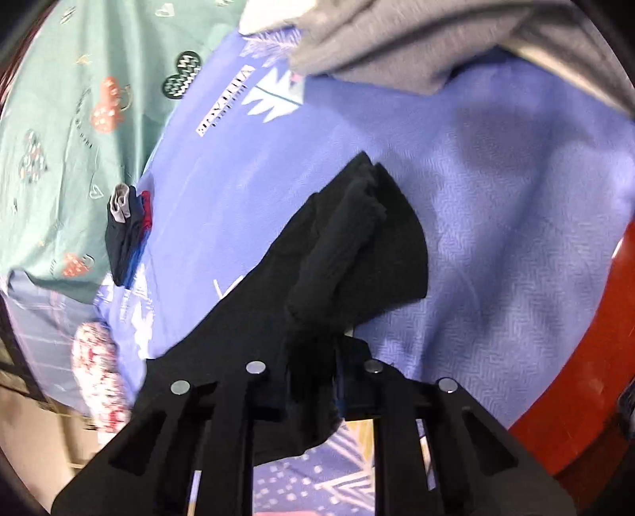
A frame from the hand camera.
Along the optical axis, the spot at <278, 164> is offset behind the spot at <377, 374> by 18.0 centimetres.
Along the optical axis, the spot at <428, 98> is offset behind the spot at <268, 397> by 8.1 centimetres.
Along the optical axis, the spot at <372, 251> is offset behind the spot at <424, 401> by 7.5 centimetres.
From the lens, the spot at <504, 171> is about 10.9 centimetres away.
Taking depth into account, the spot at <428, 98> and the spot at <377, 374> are 19.3 centimetres apart.
